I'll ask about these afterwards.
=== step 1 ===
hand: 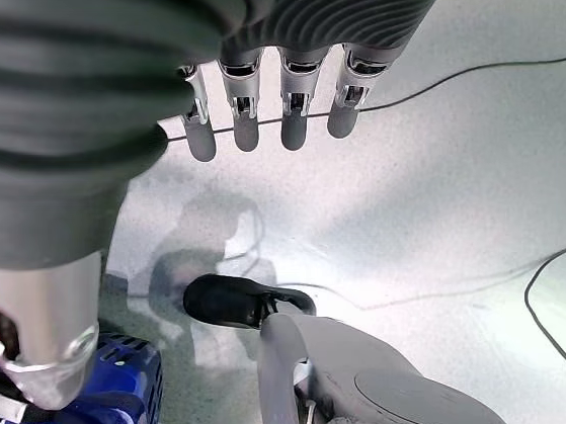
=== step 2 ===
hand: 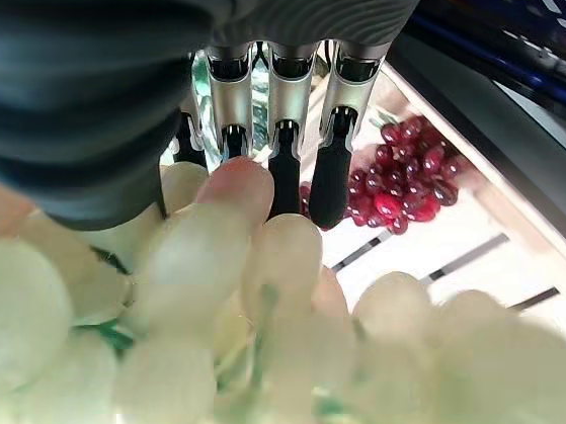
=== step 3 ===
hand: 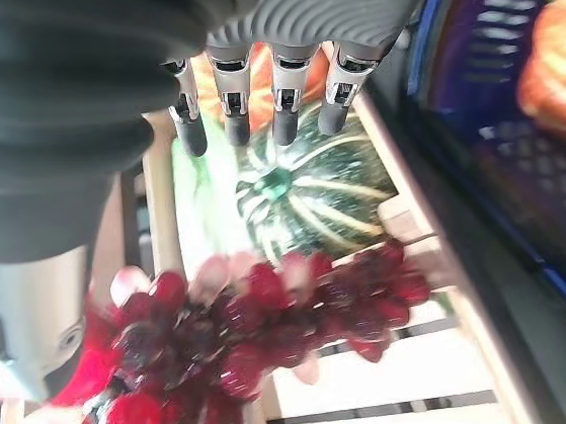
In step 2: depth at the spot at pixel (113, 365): 6.7 centimeters
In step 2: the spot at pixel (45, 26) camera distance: 3.9 centimeters
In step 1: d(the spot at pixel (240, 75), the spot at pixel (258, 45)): 4.9 centimeters
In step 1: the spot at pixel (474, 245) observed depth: 52.8 centimeters
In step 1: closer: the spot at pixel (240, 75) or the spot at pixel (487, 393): The spot at pixel (240, 75)
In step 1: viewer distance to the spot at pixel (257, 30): 9.1 centimeters
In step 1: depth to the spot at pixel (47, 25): 3.3 centimeters
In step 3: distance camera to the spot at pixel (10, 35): 3.7 centimeters
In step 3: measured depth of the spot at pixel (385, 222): 28.5 centimeters
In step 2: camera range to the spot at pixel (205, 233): 6.9 centimeters
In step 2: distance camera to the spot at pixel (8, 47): 3.9 centimeters
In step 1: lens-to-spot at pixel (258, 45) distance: 10.1 centimeters
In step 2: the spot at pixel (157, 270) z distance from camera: 6.9 centimeters
